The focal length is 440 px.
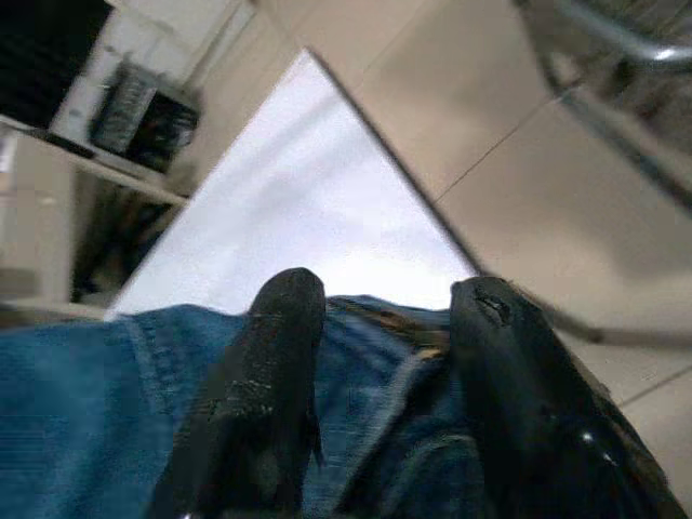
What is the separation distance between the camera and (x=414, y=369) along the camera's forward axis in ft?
0.300

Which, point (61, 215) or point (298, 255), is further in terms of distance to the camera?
point (61, 215)

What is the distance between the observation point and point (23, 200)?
3.082 ft

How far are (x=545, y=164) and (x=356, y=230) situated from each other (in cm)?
76.8

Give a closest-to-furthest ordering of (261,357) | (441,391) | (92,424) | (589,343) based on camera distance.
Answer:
(261,357) < (441,391) < (92,424) < (589,343)

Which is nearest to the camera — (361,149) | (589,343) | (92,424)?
(92,424)

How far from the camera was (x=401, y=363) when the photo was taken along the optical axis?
93 mm

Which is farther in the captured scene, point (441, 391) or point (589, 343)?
point (589, 343)

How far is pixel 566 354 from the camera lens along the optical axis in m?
0.069

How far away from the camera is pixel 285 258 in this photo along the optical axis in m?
0.234

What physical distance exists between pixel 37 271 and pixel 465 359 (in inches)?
39.78

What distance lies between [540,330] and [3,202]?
1.133 m

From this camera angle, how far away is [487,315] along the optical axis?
7.9 cm

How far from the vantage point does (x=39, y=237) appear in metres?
0.911

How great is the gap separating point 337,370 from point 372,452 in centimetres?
2.0

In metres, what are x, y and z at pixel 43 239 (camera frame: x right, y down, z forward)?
(-0.637, -0.048, 0.913)

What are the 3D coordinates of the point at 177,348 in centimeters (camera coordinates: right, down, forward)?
(-6.0, 3.1, 15.5)

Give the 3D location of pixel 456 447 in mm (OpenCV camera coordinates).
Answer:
(21, 36, 85)

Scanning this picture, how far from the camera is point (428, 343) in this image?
0.311 feet

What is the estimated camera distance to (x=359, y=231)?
0.669 feet

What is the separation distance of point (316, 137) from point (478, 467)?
20.3cm

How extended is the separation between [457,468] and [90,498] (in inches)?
4.44
